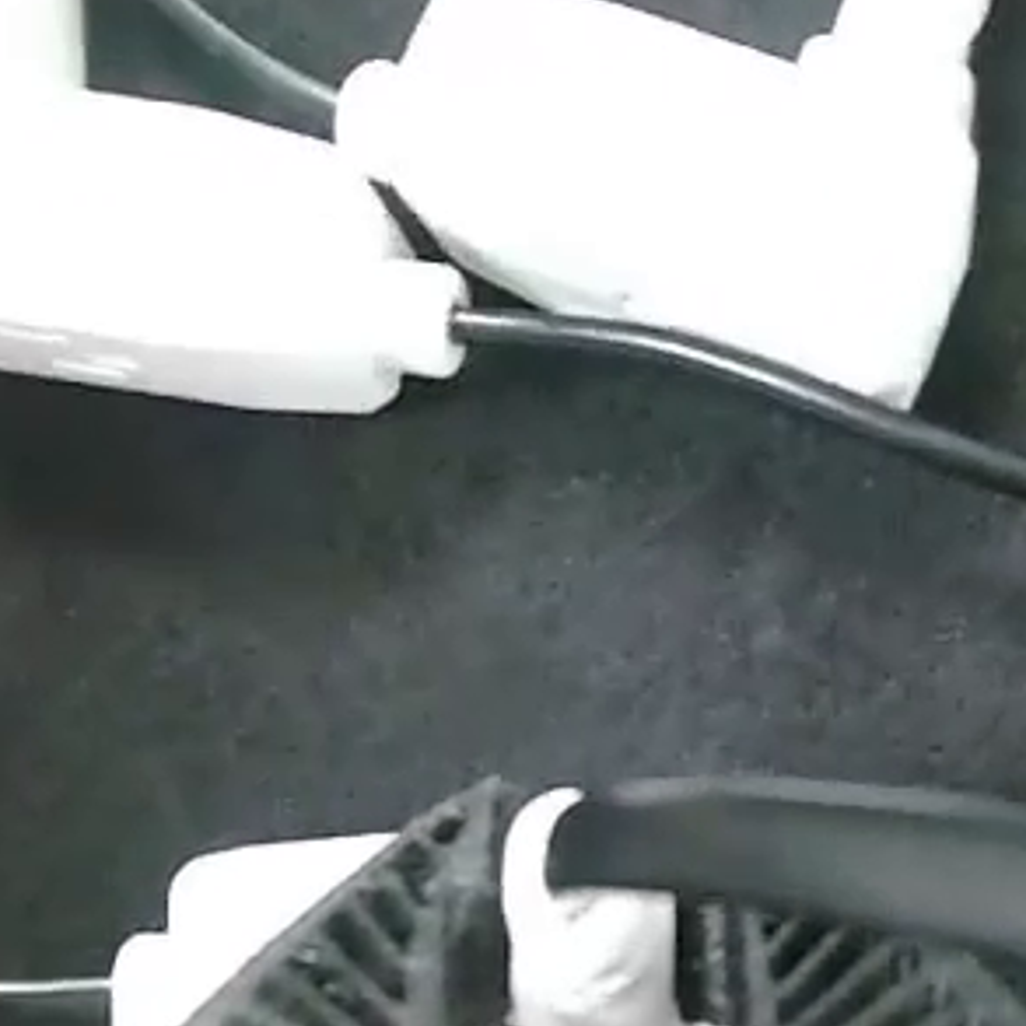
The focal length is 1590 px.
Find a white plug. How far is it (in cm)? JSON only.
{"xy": [621, 162], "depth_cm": 13.0}
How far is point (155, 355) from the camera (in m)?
0.14
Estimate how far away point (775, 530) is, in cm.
15.0
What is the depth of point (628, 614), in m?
0.15
